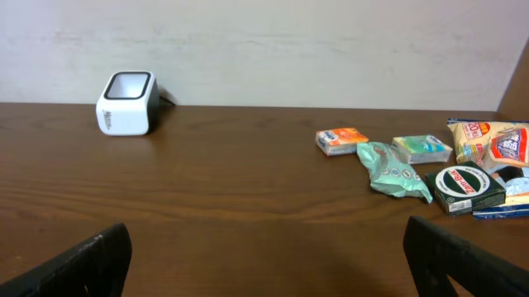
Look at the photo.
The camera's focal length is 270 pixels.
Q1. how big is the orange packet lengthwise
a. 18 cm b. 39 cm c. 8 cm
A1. c.

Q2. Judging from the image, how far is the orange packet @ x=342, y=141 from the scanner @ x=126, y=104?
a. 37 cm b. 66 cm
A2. a.

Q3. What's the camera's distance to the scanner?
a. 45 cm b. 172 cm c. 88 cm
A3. a.

